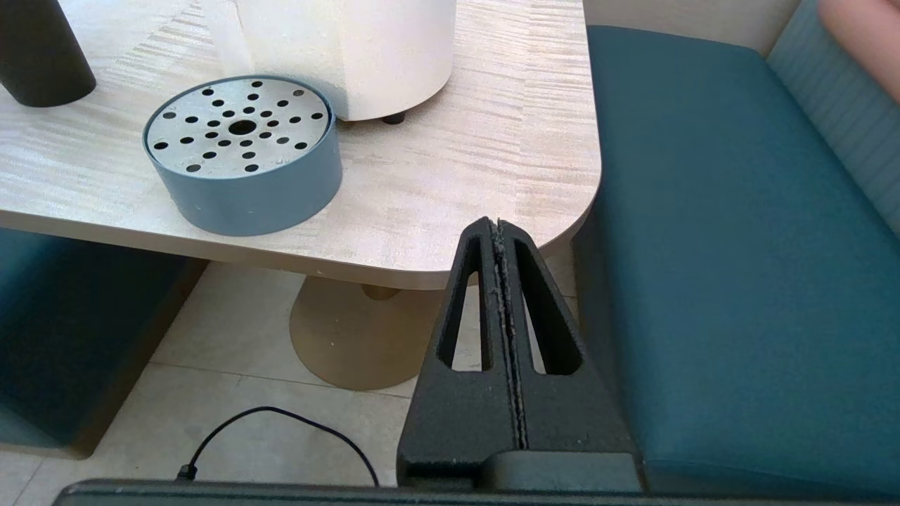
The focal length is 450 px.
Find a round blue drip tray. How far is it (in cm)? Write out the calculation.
Location: (243, 150)
Opposite edges: (156, 170), (338, 142)
Size in pixels = sqrt((338 - 156)^2 + (170 - 142)^2) = 184 px
Actual size: about 10.9 cm
Distance from the camera = focal length * actual size / size in pixels = 450 * 10.9 / 184 = 26.7 cm
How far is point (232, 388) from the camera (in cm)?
98.8
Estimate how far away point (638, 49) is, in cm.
114.6
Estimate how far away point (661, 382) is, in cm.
56.0
